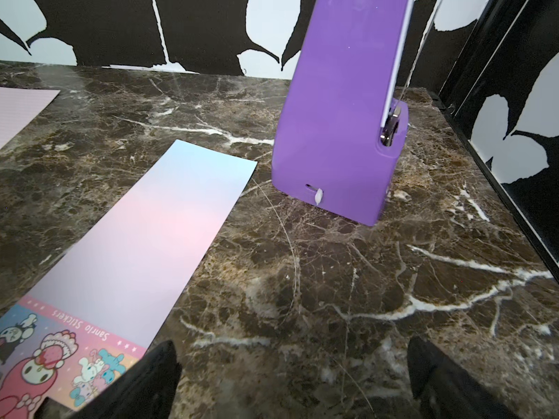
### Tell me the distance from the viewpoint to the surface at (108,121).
282 mm

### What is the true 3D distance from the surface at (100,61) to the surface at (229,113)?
249 mm

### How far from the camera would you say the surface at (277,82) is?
354 mm

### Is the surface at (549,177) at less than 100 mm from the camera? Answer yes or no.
no

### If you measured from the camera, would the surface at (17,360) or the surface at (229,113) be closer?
the surface at (17,360)

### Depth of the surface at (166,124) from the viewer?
283 mm

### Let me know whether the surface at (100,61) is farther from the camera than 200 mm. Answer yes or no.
yes

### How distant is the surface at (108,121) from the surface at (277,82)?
221 mm

